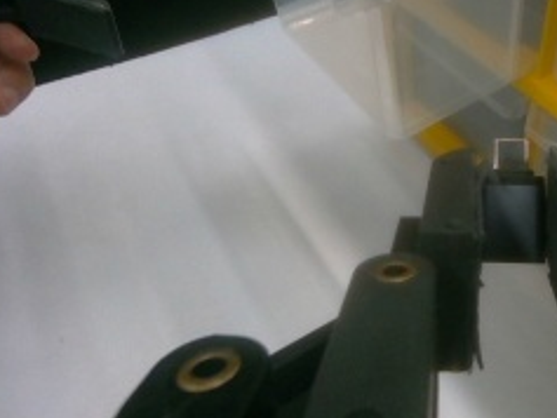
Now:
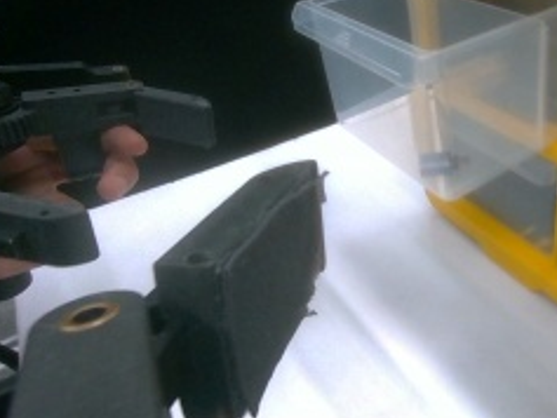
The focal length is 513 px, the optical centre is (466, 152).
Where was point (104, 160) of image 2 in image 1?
out of view
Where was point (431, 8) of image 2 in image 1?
out of view
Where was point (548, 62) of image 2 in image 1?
out of view
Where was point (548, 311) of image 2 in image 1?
hidden
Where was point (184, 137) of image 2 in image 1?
[87, 39]
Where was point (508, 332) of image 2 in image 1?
hidden
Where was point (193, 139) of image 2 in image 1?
[99, 43]
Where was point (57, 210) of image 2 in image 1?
out of view
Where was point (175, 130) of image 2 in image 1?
[74, 30]
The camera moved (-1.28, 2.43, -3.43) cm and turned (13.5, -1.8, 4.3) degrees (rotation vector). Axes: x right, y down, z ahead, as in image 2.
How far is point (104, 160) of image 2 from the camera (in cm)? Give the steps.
In image 1: out of view, so can't triangulate
Depth ~ 26.4 cm
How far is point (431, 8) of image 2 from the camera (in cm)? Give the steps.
In image 1: out of view, so can't triangulate
Depth ~ 30.7 cm
